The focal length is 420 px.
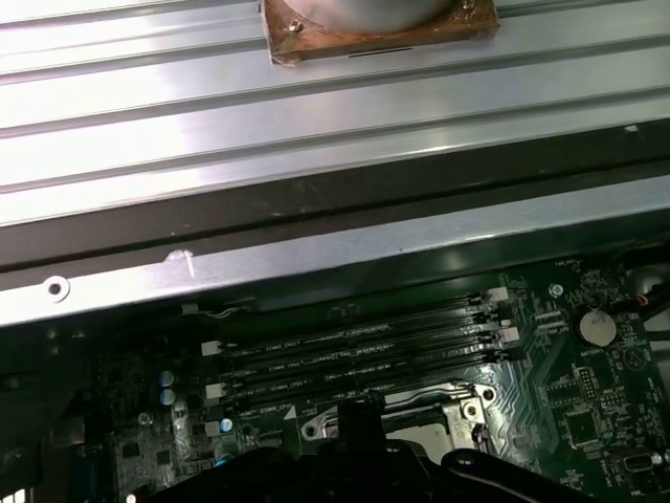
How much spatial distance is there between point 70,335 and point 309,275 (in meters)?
0.133

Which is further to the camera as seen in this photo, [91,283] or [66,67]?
[66,67]

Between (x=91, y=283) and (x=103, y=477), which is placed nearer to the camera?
(x=91, y=283)

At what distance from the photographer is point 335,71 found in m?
0.283

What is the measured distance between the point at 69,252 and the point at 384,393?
0.175 metres

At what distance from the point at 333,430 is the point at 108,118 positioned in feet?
0.773

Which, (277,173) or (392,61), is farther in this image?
(392,61)

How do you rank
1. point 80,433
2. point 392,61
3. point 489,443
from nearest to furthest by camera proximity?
point 80,433 < point 489,443 < point 392,61

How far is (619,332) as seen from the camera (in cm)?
22.9

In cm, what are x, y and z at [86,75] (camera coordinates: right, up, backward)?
(-16.7, 12.2, -27.7)

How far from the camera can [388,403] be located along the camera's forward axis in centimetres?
21.5

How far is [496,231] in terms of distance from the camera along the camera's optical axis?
81 mm

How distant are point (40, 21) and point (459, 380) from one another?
36.2cm

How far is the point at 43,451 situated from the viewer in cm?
18.2

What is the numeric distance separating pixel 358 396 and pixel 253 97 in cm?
20.1

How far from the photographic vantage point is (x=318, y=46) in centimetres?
27.6

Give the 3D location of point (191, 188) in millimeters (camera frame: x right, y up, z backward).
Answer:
(-89, 43, -257)

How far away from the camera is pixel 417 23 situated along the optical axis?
0.281 meters

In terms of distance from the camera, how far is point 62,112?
265mm

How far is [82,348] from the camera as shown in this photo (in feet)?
0.577

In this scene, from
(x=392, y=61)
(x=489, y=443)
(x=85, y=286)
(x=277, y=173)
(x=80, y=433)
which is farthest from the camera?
(x=392, y=61)

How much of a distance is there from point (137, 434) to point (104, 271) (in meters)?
0.170

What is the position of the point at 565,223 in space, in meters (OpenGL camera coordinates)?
(0.046, 0.007, -0.082)
